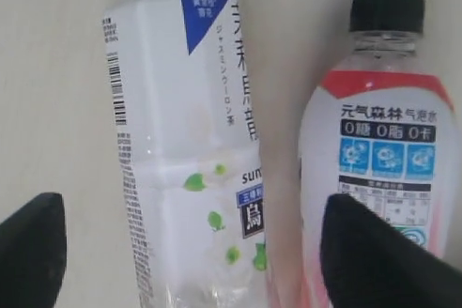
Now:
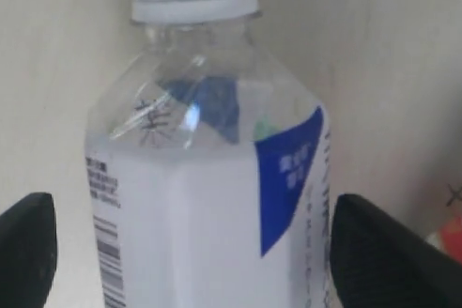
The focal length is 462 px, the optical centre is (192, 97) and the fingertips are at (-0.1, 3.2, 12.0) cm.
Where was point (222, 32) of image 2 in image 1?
out of view
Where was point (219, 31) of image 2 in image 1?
out of view
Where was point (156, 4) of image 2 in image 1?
out of view
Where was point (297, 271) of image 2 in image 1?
[212, 69]
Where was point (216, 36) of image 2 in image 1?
out of view
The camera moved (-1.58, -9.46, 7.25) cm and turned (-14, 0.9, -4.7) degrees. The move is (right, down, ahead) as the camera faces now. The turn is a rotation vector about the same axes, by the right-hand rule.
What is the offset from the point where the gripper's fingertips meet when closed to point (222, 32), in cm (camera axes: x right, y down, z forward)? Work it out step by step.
Match in image 1: out of view, so can't triangulate
Estimated depth ≈ 11.0 cm
Right of the camera = (x − centre x) × depth / focal length = (222 − 192) × 11.0 / 462 = 0.7 cm
Down from the camera = (y − centre y) × depth / focal length = (32 − 97) × 11.0 / 462 = -1.5 cm
From the fingertips = (right, down, depth) − fingertips = (0.7, -1.5, 11.0) − (-0.1, 3.2, 12.0) = (0.8, -4.7, -1.0) cm
Between the fingers? no
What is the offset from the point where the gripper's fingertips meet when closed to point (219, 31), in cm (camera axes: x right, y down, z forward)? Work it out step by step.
Match in image 1: out of view, so can't triangulate
Estimated depth ≈ 10.9 cm
Right of the camera = (x − centre x) × depth / focal length = (219 − 192) × 10.9 / 462 = 0.6 cm
Down from the camera = (y − centre y) × depth / focal length = (31 − 97) × 10.9 / 462 = -1.6 cm
From the fingertips = (right, down, depth) − fingertips = (0.6, -1.6, 10.9) − (-0.1, 3.2, 12.0) = (0.7, -4.8, -1.1) cm
Between the fingers? no
